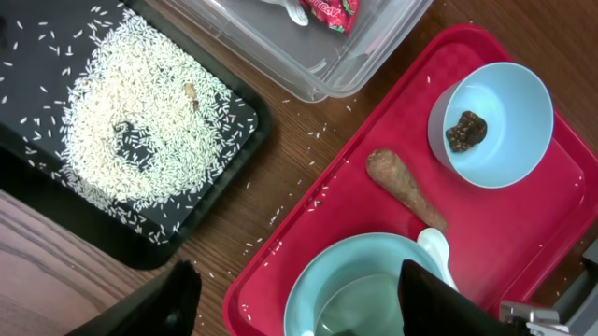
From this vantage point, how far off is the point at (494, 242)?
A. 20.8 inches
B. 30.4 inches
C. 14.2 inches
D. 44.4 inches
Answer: C
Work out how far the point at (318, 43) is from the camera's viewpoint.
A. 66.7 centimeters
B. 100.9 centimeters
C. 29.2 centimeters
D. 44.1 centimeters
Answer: C
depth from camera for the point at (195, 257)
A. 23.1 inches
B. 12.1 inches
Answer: B
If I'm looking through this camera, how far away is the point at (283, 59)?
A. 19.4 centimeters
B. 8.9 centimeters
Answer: A
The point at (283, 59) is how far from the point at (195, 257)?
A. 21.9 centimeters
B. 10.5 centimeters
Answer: A
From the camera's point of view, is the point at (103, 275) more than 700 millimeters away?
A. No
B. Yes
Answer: A
